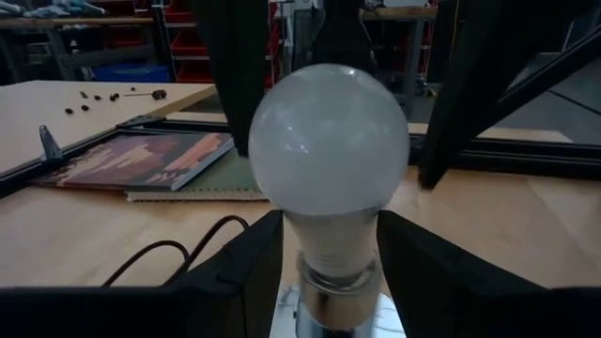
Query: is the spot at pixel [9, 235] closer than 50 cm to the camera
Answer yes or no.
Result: Yes
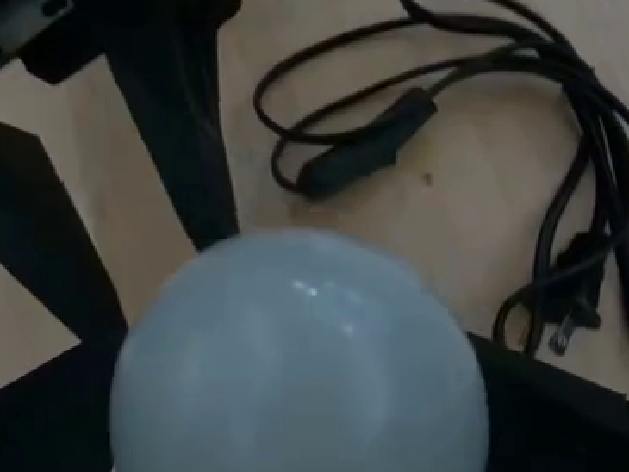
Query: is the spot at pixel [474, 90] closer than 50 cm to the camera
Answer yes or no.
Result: Yes
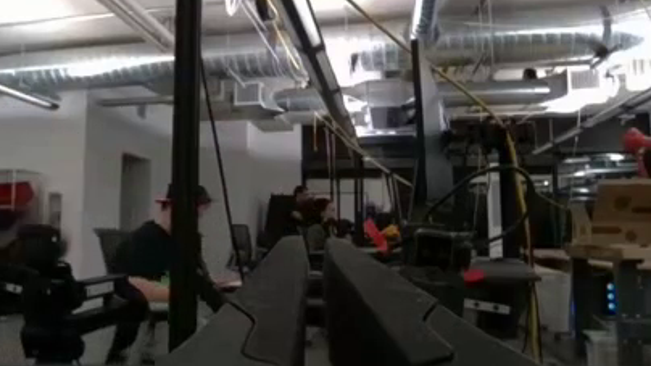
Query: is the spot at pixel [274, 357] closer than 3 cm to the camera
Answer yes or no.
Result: No
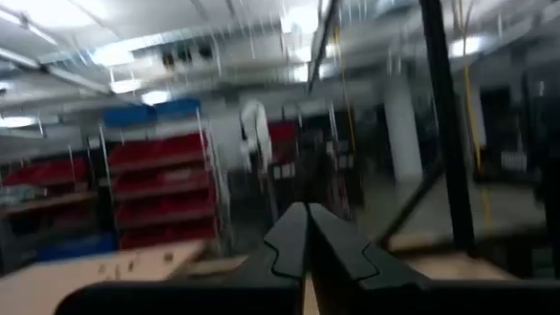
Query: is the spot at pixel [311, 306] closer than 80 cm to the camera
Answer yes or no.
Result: Yes
